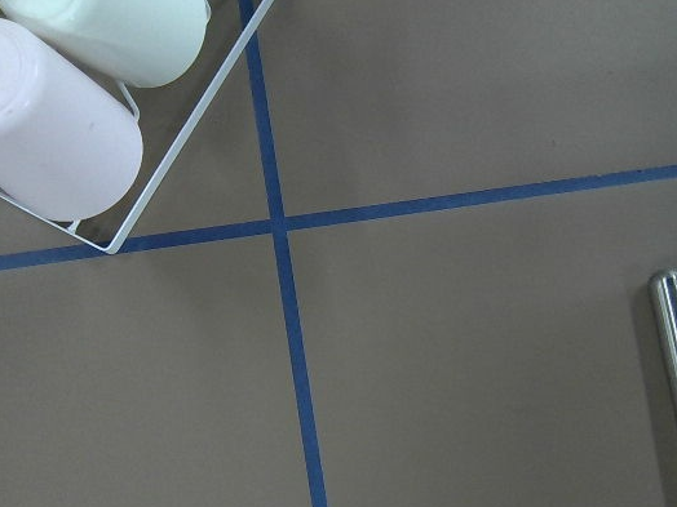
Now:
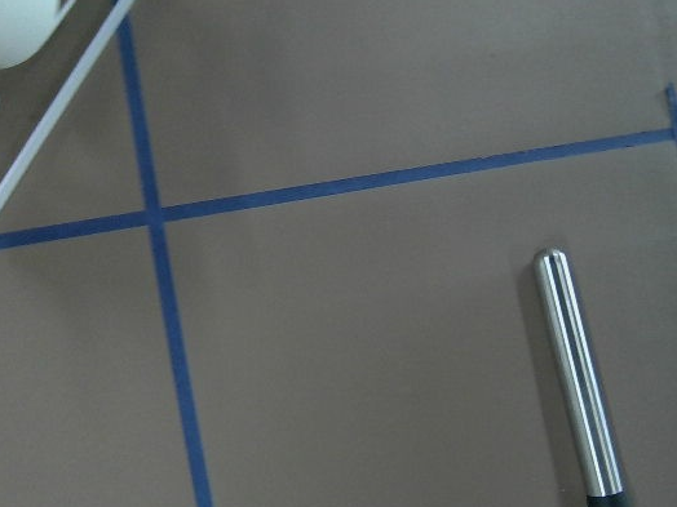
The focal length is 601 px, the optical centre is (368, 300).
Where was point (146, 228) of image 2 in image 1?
[271, 236]
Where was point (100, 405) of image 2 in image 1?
[222, 403]
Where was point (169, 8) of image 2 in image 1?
[298, 26]
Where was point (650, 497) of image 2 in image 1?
out of view
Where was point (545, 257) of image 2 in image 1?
[663, 278]
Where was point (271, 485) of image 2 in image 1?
[380, 491]
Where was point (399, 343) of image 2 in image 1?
[509, 358]
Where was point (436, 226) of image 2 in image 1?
[549, 242]
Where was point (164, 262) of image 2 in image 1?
[286, 269]
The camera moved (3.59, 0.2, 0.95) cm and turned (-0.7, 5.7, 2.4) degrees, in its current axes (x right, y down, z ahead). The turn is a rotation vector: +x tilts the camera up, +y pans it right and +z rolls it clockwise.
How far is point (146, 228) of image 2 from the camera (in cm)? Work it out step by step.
Match in image 1: (271, 236)
Lens distortion: small
With the camera's turn undone = (271, 236) rotated by (0.7, -5.7, -2.4) degrees = (205, 233)
Shift in x = 205 − 146 = 59 px
Pixels from centre = 205 − 368 = -163 px
Depth = (focal length × move right − pixels from centre × move ahead) / shift = (601 × 3.59 − (-163) × 0.95) / 59 = (2157.59 − (-154.85)) / 59 = 2312.44 / 59 = 39.2 cm
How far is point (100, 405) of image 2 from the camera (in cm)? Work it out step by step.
Match in image 1: (222, 403)
Lens distortion: small
With the camera's turn undone = (222, 403) rotated by (0.7, -5.7, -2.4) degrees = (162, 406)
Shift in x = 162 − 100 = 62 px
Pixels from centre = 162 − 368 = -206 px
Depth = (focal length × move right − pixels from centre × move ahead) / shift = (601 × 3.59 − (-206) × 0.95) / 62 = (2157.59 − (-195.7)) / 62 = 2353.29 / 62 = 38.0 cm
